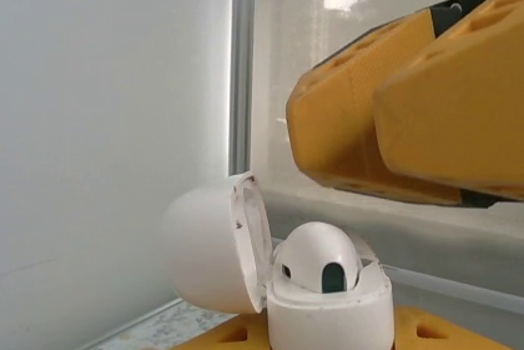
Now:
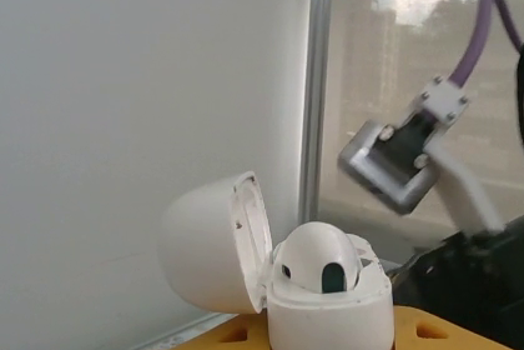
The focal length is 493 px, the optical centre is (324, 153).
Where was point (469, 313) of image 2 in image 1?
hidden
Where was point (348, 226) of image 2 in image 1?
[282, 217]
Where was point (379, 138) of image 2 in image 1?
moved
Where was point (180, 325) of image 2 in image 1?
[102, 335]
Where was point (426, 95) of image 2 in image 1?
moved
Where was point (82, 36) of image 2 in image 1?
out of view
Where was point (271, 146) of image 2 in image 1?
[196, 137]
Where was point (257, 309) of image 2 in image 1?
on the gripper
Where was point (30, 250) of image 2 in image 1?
out of view
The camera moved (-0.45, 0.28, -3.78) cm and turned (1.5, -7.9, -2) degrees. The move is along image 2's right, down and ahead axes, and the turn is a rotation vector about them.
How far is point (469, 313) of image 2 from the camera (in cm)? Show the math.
Match in image 1: hidden, so can't triangulate
Depth ≈ 19.8 cm
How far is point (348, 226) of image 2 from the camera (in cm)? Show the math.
Match in image 1: (282, 217)
Lens distortion: small
Corrected for the turn = (282, 217) rotated by (-1.5, 7.9, 2) degrees = (348, 230)
Disparity in y = 230 - 226 = 4 px, too small to triangulate
Depth ≈ 105.7 cm
